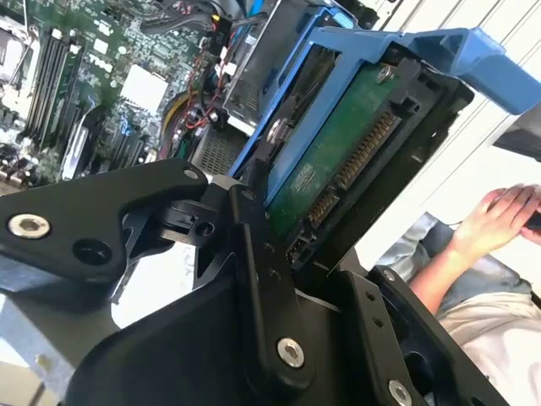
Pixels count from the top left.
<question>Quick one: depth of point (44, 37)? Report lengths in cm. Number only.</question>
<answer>36.7</answer>
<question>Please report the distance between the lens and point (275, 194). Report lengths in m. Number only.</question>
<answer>0.126</answer>
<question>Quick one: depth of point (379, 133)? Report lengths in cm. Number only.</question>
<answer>9.2</answer>
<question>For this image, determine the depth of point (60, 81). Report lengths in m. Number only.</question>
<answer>0.380</answer>
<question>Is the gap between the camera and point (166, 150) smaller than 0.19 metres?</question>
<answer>nope</answer>
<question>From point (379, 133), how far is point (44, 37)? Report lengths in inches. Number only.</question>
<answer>16.7</answer>
